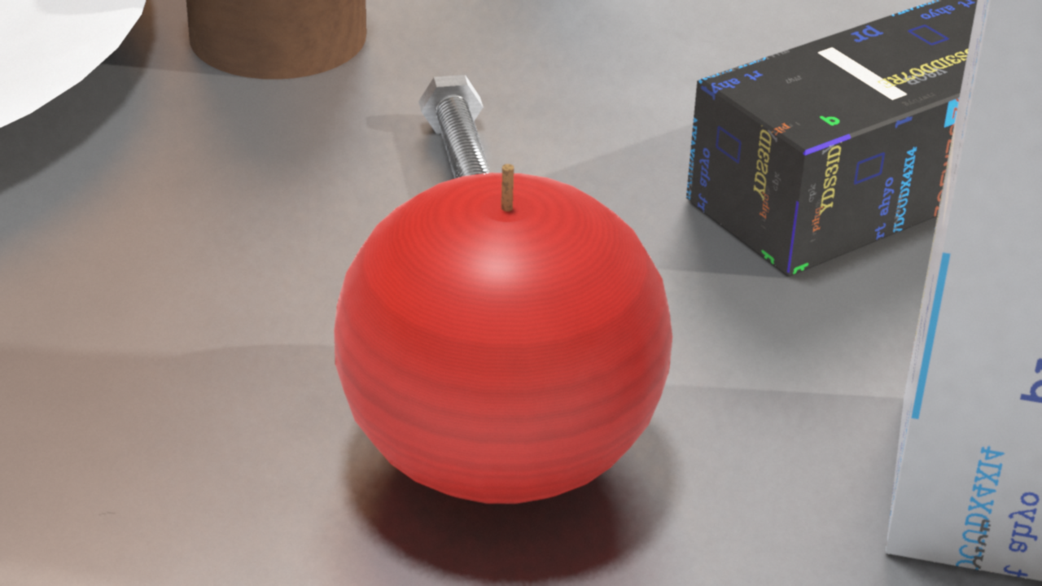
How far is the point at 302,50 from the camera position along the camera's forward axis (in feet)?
1.912

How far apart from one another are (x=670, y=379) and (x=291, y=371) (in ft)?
0.302

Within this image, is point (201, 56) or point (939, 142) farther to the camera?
point (201, 56)

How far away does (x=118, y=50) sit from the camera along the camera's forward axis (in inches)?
23.54

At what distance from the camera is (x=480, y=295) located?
396 mm

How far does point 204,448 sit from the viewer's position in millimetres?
450

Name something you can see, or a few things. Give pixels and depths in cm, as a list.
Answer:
- bolt (456, 122): 54.6 cm

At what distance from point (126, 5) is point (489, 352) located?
0.783ft

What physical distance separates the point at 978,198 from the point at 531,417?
99mm

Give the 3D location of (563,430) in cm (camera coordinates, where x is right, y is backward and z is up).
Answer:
(0.9, -40.1, -2.8)

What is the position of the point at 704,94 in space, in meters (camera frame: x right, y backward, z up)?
(0.049, -0.516, 0.053)

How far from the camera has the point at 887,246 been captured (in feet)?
1.720

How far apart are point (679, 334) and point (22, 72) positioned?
0.209 metres

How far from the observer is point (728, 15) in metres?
0.628

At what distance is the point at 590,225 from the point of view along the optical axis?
1.351 ft

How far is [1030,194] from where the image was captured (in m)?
0.368

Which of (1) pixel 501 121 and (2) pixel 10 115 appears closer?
(2) pixel 10 115

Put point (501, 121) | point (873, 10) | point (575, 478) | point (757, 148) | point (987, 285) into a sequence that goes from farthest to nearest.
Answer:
point (873, 10)
point (501, 121)
point (757, 148)
point (575, 478)
point (987, 285)
